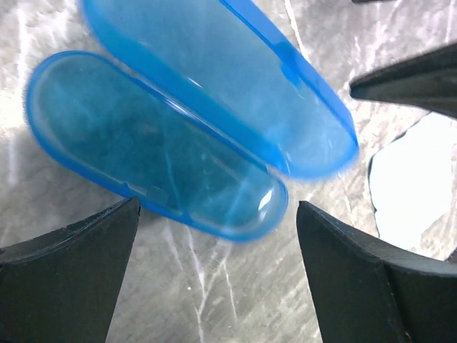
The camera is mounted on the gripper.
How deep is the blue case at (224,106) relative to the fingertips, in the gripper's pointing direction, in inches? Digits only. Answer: 2.6
